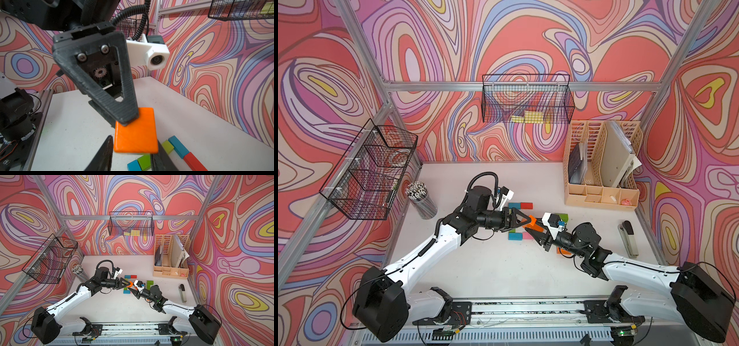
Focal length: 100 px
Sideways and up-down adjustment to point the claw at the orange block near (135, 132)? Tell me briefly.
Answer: 0.2 cm right and 2.3 cm up to line up with the orange block near (135, 132).
